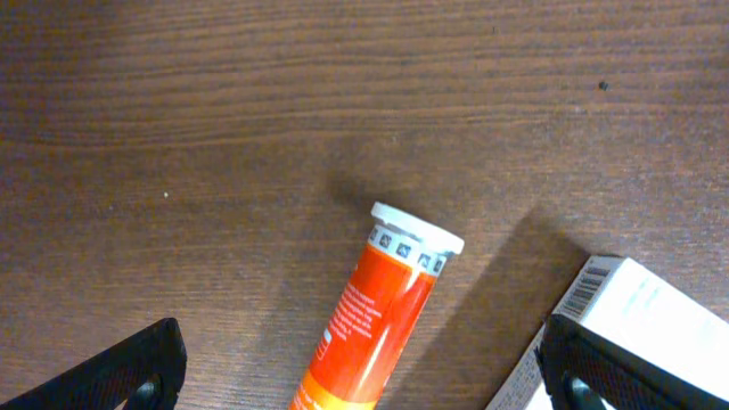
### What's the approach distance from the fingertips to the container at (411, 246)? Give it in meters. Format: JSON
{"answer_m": 0.033}

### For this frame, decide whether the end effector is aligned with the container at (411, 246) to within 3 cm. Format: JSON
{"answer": true}

